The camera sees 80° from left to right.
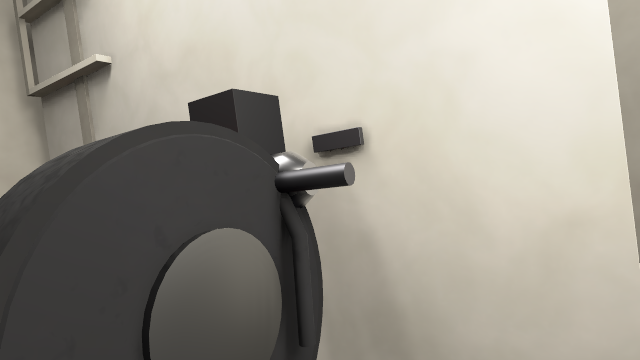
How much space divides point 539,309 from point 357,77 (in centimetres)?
102.6

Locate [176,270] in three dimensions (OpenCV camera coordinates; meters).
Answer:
(-0.278, 0.175, 0.745)

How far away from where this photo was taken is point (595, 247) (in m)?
1.145

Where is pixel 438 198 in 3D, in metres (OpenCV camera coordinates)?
(0.424, 0.066, 1.377)

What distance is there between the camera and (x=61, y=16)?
2606 mm

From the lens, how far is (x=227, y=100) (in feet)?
4.102

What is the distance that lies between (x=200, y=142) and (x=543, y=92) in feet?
3.359

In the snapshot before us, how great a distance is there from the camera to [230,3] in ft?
5.941

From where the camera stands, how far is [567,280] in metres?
1.190

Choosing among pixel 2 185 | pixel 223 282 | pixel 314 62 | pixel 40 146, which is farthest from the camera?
pixel 40 146

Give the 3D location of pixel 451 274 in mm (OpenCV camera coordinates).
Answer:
(471, 338, 1375)

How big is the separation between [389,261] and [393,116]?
0.558 meters

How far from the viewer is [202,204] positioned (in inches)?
33.23

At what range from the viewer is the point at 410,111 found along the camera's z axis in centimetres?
140.4

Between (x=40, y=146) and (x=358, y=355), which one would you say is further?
(x=40, y=146)

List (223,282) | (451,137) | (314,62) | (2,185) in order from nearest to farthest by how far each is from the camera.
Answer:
(223,282), (451,137), (314,62), (2,185)

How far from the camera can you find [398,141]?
143.7cm

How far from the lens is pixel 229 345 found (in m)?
0.830

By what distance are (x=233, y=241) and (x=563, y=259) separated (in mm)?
1008

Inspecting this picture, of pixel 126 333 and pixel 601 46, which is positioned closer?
pixel 126 333

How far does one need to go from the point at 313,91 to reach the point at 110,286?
3.779 ft

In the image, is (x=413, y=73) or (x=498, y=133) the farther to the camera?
(x=413, y=73)

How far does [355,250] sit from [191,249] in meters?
0.902
